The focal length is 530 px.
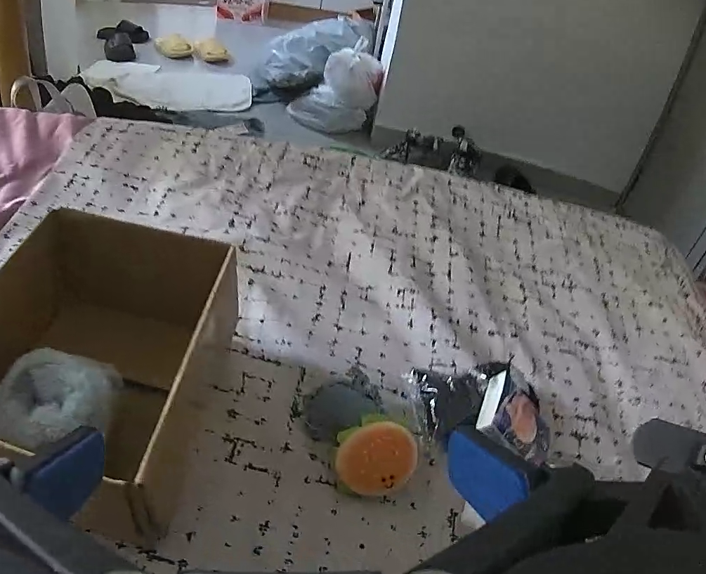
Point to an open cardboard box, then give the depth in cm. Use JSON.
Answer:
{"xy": [173, 400], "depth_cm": 25.6}

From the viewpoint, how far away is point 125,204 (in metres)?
0.525

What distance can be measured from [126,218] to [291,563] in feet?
1.274

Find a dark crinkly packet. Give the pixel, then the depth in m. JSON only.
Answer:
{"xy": [447, 400], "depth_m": 0.373}

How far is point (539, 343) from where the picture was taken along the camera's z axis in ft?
1.589

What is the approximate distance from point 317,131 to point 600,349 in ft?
4.156

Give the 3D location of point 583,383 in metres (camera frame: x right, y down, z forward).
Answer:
(0.221, 0.088, 0.457)

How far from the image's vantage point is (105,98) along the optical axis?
128.5 centimetres

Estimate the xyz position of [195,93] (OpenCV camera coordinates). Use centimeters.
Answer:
(-51.2, -65.9, 161.8)

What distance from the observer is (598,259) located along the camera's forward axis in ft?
1.943

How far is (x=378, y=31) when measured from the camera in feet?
5.255

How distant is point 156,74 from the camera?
170.2 cm

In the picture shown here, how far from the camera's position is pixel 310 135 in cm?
156.0

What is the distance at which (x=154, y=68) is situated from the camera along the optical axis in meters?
1.752

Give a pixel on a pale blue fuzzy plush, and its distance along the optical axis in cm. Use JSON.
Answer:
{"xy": [54, 400], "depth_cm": 26.1}

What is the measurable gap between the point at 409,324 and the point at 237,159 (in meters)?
0.293

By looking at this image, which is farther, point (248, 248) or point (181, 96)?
point (181, 96)

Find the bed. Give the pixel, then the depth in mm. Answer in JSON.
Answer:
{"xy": [461, 273], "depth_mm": 529}

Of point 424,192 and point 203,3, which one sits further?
point 203,3

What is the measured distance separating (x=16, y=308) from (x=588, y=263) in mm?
588

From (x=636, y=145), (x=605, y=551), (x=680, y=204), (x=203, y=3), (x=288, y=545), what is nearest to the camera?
(x=605, y=551)
